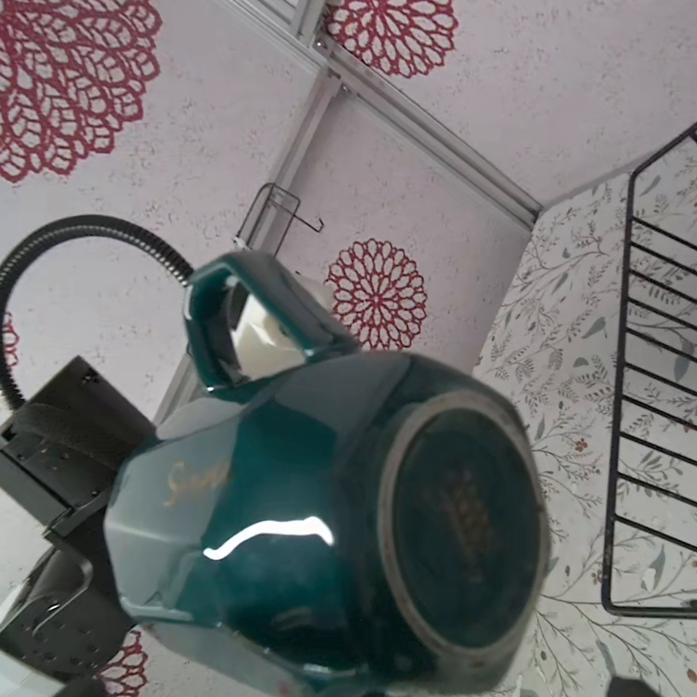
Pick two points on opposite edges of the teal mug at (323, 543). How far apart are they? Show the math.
Physical size ≈ 6.6 cm
Edges: (265, 690), (399, 353)
Size in the image = sqrt((399 - 265)^2 + (690 - 353)^2) = 363 px
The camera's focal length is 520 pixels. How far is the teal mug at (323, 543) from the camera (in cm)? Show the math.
Distance from the camera = focal length * physical size / size in the image = 520 * 6.6 / 363 = 9.5 cm
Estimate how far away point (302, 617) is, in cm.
8.9
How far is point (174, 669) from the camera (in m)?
0.728
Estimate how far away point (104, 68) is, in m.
0.654
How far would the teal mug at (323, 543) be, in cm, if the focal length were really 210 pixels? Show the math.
Distance from the camera = focal length * physical size / size in the image = 210 * 6.6 / 363 = 3.8 cm
